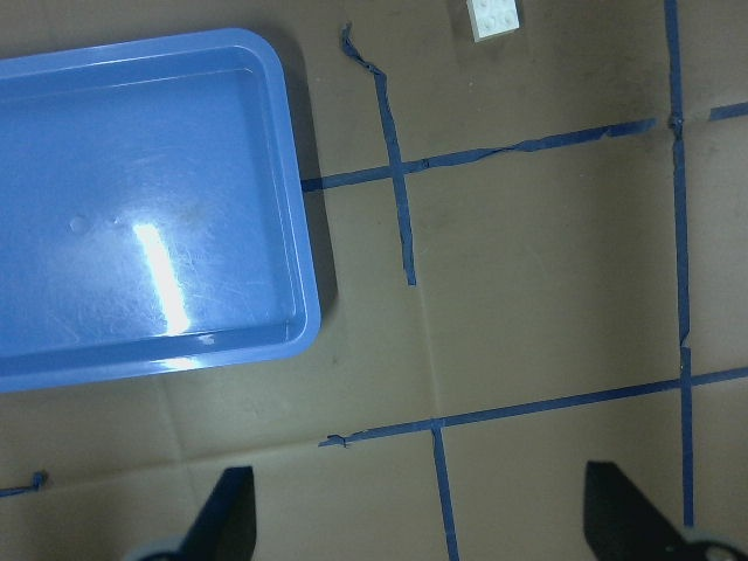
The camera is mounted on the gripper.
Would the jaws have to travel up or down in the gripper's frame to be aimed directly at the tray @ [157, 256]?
You'd move up.
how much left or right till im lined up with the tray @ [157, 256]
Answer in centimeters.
My estimate is 20 centimeters to the left.
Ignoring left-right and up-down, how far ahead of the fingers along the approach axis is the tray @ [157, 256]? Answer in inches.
The tray @ [157, 256] is 13 inches ahead.
